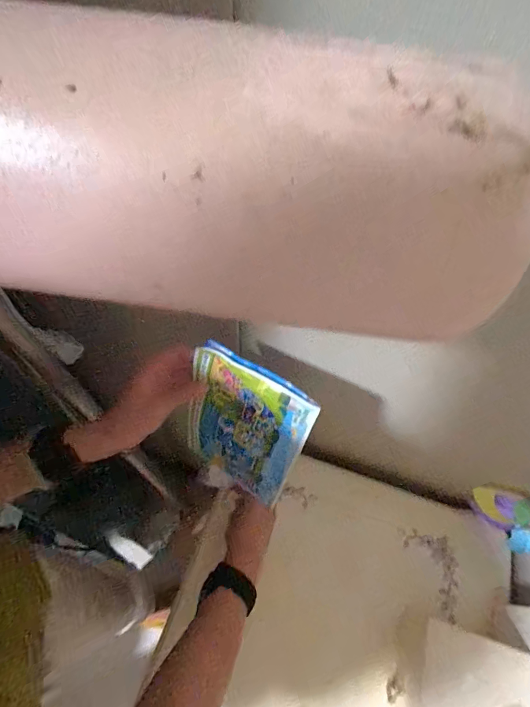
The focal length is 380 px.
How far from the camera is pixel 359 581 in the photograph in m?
0.57

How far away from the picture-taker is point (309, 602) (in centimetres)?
56.8

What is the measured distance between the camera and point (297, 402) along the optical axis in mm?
360

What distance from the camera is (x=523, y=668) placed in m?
0.43

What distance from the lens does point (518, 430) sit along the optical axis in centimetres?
46.4

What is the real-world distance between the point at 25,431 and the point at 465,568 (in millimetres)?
635

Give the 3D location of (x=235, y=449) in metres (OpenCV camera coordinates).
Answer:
(-0.034, 0.113, 0.443)

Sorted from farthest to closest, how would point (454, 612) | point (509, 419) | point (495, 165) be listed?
1. point (454, 612)
2. point (509, 419)
3. point (495, 165)

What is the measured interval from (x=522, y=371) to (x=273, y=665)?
512mm

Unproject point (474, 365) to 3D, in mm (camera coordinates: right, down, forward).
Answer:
(246, 15, 434)

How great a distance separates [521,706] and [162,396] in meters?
0.53

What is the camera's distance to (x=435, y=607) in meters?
0.54

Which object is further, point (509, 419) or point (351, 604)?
point (351, 604)

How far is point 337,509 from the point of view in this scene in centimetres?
62.1

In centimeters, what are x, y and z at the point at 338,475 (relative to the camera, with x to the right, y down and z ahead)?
(12.5, 20.8, 63.6)

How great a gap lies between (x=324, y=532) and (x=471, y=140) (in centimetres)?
63.7

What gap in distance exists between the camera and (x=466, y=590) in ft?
1.85

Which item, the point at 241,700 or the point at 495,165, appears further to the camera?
the point at 241,700

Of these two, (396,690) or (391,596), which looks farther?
(391,596)

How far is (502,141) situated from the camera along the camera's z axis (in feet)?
0.23

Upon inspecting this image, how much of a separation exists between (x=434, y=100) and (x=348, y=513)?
63.9 cm

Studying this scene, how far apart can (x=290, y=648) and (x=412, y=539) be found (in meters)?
0.24

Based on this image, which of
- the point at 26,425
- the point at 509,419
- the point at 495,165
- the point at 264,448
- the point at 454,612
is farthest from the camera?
the point at 454,612
